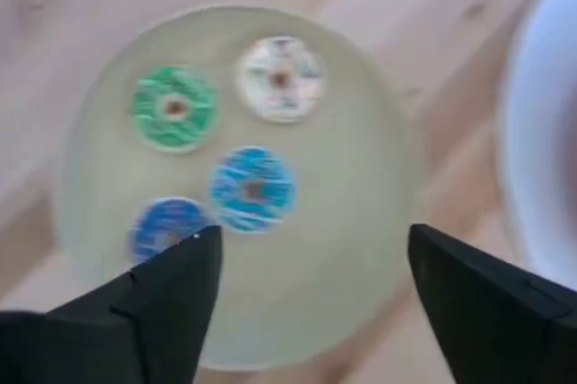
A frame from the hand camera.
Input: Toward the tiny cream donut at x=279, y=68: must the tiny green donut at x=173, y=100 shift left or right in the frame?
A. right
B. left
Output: A. right
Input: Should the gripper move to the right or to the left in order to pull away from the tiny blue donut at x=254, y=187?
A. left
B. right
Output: B. right
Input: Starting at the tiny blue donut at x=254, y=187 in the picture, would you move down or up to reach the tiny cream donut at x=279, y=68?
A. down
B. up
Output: B. up
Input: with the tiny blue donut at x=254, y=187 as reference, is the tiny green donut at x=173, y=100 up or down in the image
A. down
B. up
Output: B. up
